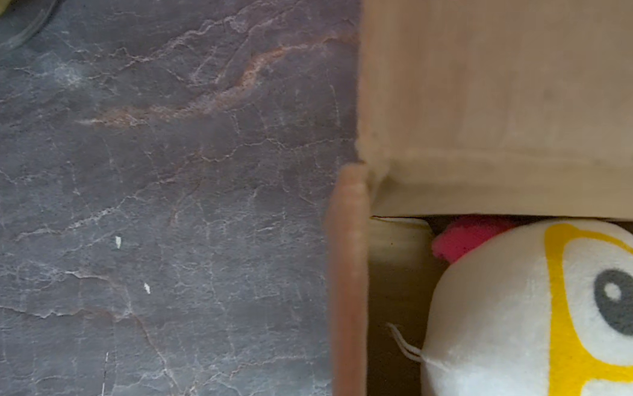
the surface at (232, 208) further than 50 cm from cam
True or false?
False.
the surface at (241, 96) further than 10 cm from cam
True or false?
True.
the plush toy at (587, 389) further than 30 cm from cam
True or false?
False.
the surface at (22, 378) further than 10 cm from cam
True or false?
True.
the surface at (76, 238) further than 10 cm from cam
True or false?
True.
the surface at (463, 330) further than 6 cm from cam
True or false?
True.
